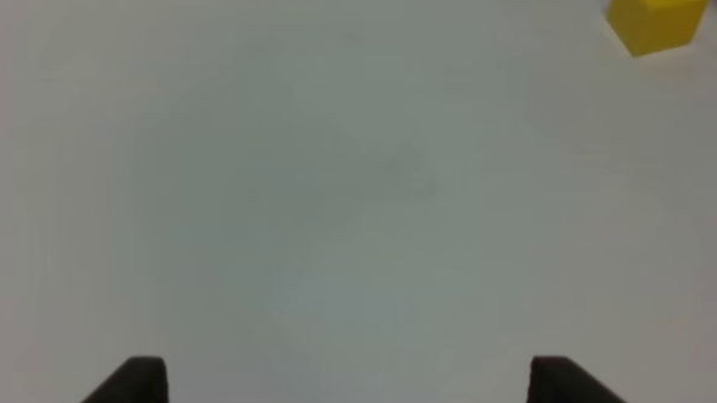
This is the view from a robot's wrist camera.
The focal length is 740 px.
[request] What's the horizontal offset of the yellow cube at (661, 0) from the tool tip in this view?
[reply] 200 millimetres right.
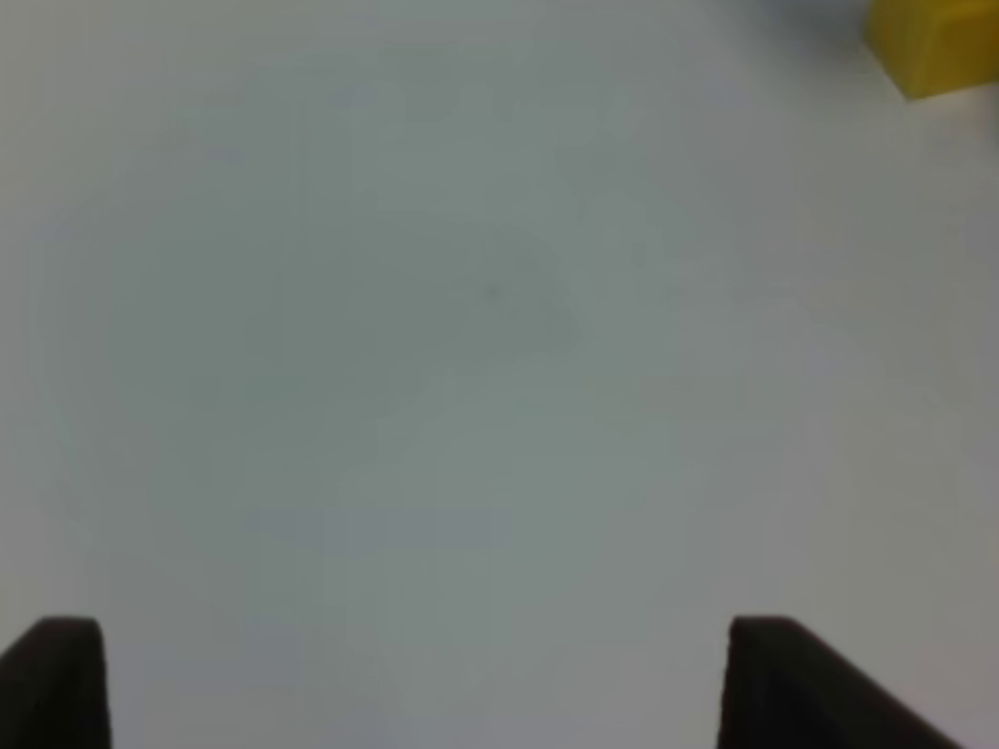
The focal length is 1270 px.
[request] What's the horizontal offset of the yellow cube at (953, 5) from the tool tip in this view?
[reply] 199 millimetres right.
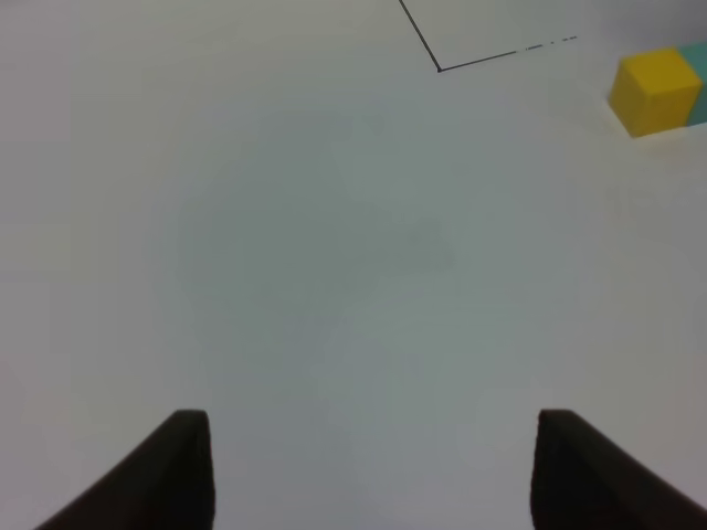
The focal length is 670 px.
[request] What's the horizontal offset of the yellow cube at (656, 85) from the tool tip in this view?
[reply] 200 millimetres right.
